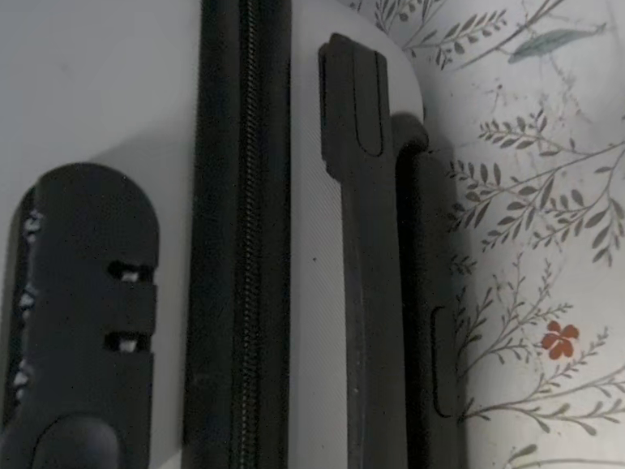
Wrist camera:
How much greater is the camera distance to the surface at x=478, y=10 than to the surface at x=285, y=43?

About 5.8 cm.

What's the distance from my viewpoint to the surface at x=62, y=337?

The camera is 12.9 cm from the surface at x=62, y=337.

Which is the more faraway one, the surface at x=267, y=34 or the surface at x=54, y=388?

The surface at x=267, y=34 sits farther back.

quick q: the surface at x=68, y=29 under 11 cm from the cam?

no

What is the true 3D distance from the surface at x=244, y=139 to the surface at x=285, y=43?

Around 4.1 cm, point to point.

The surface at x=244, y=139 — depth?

I'd say 17.5 cm.

